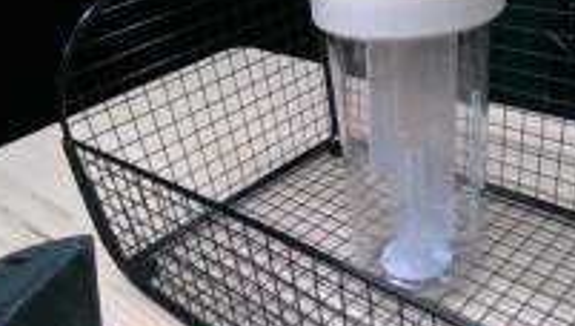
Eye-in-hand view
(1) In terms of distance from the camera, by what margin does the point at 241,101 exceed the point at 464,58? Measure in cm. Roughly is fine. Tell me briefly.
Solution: The point at 241,101 is 36 cm farther back.
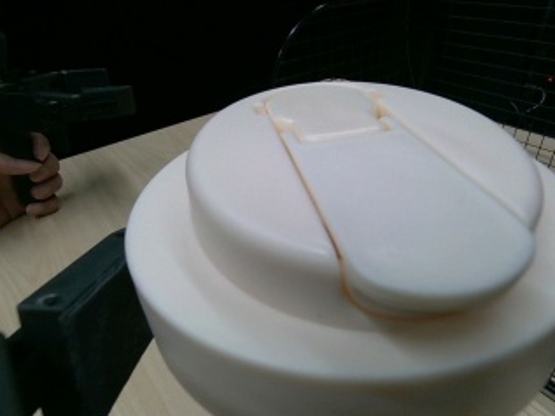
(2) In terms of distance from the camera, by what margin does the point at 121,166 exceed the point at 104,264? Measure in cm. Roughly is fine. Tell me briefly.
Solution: The point at 121,166 is 38 cm farther back.
